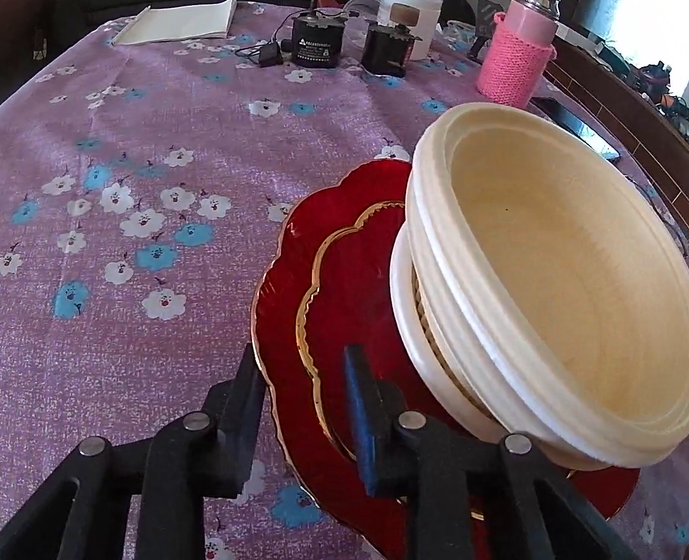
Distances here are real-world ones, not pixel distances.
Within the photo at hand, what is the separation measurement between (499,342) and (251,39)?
18.86 inches

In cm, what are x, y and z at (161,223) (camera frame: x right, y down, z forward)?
(-10.5, -3.2, 18.2)

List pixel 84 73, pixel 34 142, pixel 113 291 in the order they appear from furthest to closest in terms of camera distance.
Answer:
pixel 84 73, pixel 34 142, pixel 113 291

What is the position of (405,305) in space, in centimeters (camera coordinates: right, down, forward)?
(2.1, 0.9, 12.0)

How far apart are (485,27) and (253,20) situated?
0.382 metres

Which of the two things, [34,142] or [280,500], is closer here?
[280,500]

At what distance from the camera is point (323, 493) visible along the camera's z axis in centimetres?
8.5

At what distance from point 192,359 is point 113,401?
42 millimetres

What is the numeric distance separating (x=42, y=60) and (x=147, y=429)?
156.0 cm

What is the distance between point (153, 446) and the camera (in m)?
0.063

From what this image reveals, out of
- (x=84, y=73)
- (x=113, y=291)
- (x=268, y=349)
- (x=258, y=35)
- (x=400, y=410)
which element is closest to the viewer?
(x=400, y=410)

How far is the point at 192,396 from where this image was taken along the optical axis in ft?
0.442

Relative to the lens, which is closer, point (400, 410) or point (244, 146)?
point (400, 410)

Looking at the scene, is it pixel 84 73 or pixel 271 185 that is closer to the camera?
pixel 271 185

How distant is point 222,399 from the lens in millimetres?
88

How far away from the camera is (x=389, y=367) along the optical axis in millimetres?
146

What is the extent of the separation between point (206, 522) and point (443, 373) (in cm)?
10.5

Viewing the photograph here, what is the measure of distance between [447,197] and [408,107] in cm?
28.2

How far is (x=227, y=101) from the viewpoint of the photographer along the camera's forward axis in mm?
269

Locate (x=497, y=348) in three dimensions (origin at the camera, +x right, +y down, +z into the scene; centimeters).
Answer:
(3.1, 1.4, 6.5)

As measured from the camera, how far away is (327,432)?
0.345 feet

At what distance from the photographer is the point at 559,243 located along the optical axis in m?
0.161

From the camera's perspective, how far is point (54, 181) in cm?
17.9
